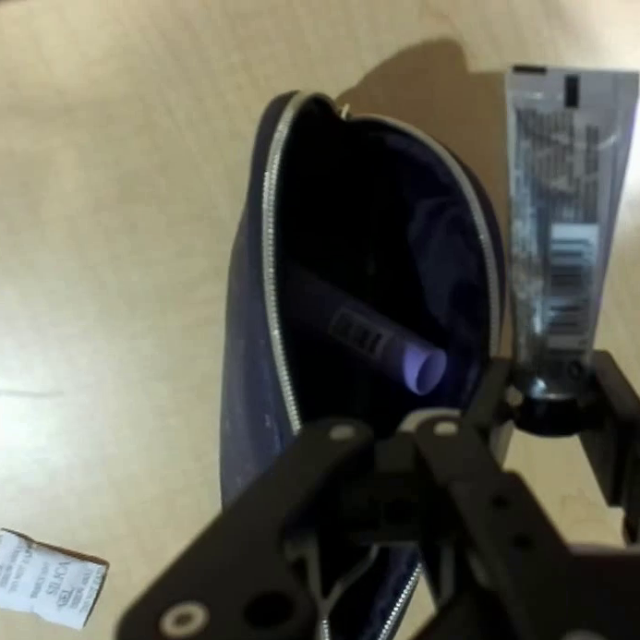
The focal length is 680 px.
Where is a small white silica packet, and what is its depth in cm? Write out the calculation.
Position in the image: (38, 580)
Edge pixels: (30, 611), (51, 548)
Size in the image = √((51 - 30)² + (611 - 548)²) = 66 px
Real size ≈ 3.2 cm
Depth = focal length × real size / size in the image = 680 × 3.2 / 66 = 33.0 cm
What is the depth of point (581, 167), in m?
0.127
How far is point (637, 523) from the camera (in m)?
0.131
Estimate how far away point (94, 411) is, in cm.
30.4
